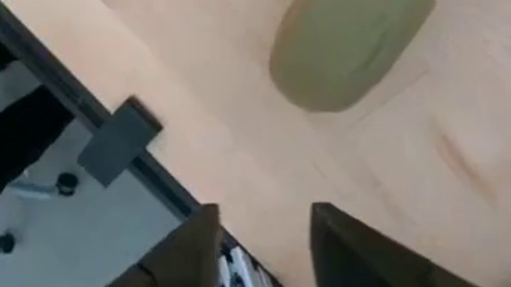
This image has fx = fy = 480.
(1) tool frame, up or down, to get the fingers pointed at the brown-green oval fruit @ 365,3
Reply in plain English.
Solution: For pointing at the brown-green oval fruit @ 365,3, the required vertical shift in the end effector's frame is up.
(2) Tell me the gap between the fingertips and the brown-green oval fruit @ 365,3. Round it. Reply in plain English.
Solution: From the end effector fingertips to the brown-green oval fruit @ 365,3 it is 9cm.
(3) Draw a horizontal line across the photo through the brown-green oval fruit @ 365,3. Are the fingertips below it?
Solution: Yes.
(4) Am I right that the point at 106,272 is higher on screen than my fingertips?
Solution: No.
